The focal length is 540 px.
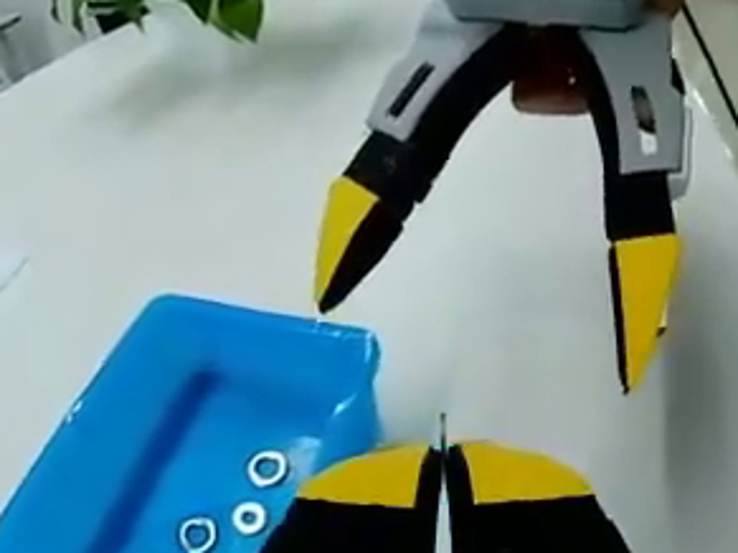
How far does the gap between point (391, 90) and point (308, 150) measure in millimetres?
289

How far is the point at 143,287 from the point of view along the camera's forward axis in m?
0.352

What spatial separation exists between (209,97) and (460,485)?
630 millimetres

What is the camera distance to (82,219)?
0.433m

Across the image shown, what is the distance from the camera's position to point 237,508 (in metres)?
0.222

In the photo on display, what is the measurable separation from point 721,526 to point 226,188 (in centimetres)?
42.1

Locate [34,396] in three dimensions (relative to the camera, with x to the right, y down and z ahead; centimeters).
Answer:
(-21.0, 8.1, 28.2)

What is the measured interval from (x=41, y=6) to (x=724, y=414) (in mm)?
3321

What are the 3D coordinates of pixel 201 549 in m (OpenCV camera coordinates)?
(-0.076, 0.121, 0.206)

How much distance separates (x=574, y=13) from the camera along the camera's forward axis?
0.535ft

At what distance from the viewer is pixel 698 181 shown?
1.220 ft

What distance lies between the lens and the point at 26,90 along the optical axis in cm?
83.1

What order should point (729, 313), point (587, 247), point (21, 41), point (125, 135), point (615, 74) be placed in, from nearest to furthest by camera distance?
point (615, 74), point (729, 313), point (587, 247), point (125, 135), point (21, 41)

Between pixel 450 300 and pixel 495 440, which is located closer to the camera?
pixel 495 440

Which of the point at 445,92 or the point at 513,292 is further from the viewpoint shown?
the point at 513,292

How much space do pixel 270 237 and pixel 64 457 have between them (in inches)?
8.78

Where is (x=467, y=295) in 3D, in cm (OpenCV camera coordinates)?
(5.8, 1.2, 31.4)

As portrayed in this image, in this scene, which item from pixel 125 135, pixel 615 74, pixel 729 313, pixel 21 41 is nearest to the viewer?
pixel 615 74

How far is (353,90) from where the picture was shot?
1.918 ft

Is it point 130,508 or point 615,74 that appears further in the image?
point 130,508

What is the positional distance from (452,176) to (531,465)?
1.125ft

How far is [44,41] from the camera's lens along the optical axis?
242.8 centimetres

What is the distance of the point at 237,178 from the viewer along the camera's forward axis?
45.5 cm
